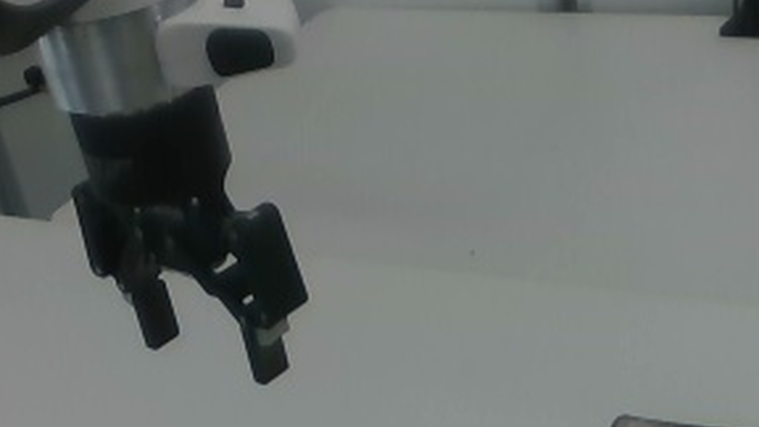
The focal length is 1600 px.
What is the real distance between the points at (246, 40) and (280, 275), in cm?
12.6
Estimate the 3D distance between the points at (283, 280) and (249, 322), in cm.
2.9
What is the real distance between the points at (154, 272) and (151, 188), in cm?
11.3
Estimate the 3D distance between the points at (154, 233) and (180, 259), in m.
0.028
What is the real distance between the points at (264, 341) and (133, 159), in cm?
12.1
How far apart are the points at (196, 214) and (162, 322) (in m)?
0.119
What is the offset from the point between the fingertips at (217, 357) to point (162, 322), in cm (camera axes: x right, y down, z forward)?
-3.5, -2.0, 2.1
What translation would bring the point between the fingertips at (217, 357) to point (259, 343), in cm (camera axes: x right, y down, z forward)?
2.9, -0.7, -4.8
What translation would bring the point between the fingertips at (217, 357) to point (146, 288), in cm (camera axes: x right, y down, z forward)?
-4.2, -3.9, 0.7
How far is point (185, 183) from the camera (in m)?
0.817
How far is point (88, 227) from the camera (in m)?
0.904
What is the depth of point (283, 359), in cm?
87.0
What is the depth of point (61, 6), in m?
0.713
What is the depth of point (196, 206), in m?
0.829
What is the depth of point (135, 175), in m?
0.809
